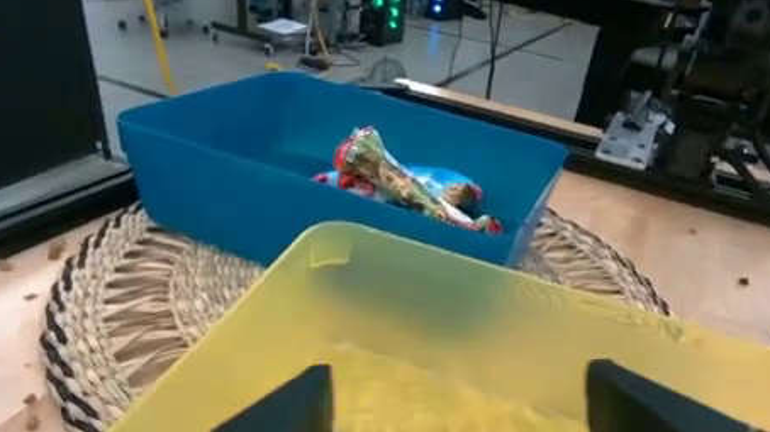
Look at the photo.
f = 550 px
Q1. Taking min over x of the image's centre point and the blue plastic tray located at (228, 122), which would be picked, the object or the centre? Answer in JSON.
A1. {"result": "the object"}

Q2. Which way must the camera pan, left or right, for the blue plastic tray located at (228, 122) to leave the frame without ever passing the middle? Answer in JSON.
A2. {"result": "right"}

